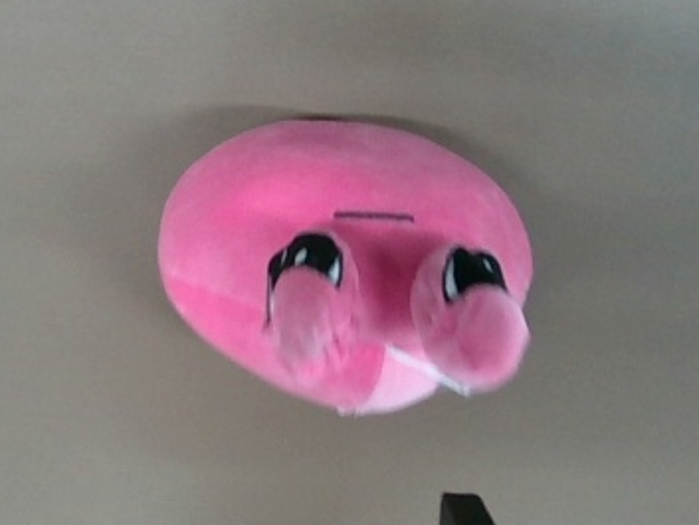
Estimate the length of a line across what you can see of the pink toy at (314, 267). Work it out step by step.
True size ≈ 18.5 cm
Endpoints: (161, 267), (531, 267)
Size in the image = 531 − 161 = 370 px
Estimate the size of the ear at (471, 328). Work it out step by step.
True size ≈ 5.6 cm
Endpoints: (436, 253), (499, 385)
Size in the image = √((499 − 436)² + (385 − 253)²) = 146 px
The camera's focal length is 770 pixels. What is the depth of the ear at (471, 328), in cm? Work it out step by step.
Depth = focal length × true size ÷ size in the image = 770 × 5.6 ÷ 146 = 29.5 cm
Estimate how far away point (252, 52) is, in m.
0.436
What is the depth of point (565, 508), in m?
0.553
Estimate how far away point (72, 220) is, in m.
0.474
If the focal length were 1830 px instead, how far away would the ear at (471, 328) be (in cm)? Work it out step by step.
Depth = focal length × true size ÷ size in the image = 1830 × 5.6 ÷ 146 = 70.2 cm
